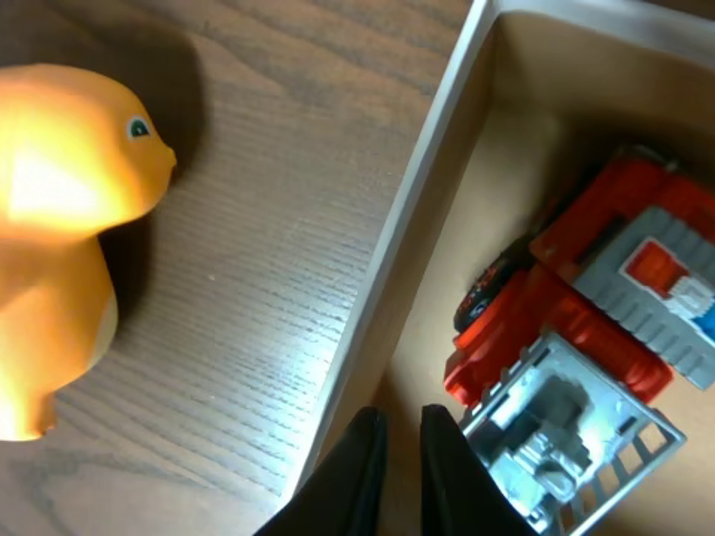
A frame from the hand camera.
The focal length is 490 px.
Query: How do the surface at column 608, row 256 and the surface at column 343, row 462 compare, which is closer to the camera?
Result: the surface at column 343, row 462
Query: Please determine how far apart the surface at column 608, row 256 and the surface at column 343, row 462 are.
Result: 8 cm
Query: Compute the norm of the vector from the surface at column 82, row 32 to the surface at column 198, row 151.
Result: 7 cm
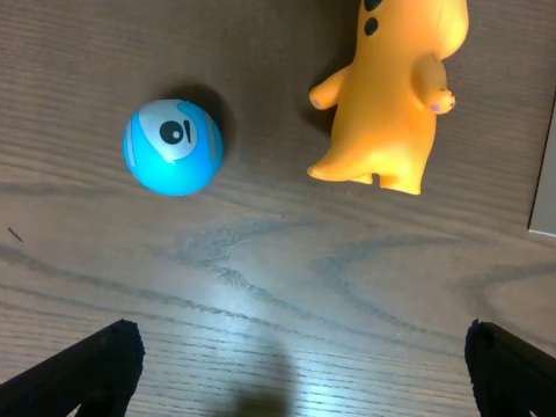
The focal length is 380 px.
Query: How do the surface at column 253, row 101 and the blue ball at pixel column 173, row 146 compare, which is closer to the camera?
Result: the blue ball at pixel column 173, row 146
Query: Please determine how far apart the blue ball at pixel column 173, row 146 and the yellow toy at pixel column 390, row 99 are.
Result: 12 cm
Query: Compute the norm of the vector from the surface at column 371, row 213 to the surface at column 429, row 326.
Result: 10 cm
